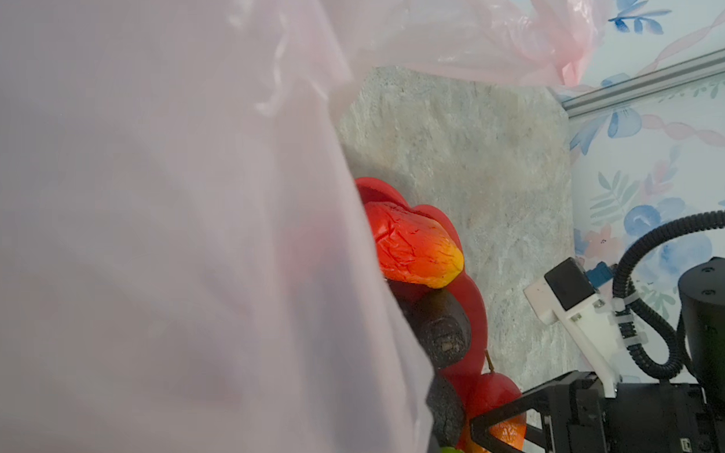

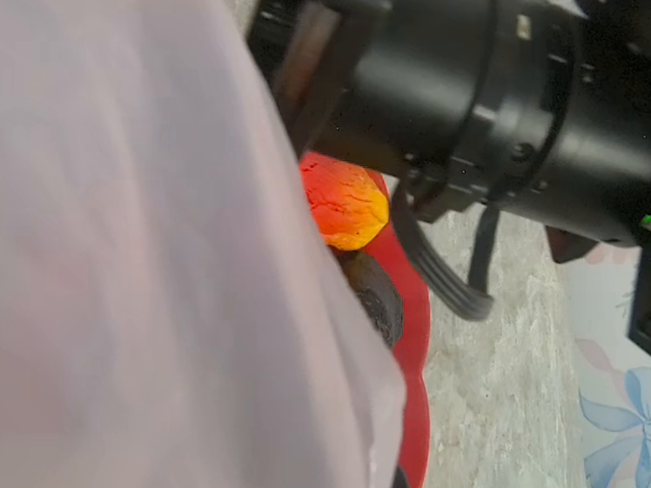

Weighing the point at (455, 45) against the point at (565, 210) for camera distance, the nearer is the point at (455, 45).
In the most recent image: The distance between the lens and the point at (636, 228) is 13.8cm.
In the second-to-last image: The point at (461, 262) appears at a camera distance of 30.6cm.
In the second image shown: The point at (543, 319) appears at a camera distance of 65.7cm.
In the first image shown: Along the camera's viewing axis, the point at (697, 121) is 62.3cm out.
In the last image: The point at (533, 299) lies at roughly 64.5cm from the camera.
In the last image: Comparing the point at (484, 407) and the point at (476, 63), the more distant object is the point at (484, 407).
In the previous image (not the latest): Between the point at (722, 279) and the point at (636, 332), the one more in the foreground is the point at (722, 279).
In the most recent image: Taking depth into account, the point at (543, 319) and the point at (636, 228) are 55.2cm apart.
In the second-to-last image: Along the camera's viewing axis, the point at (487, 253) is 46.8cm out.
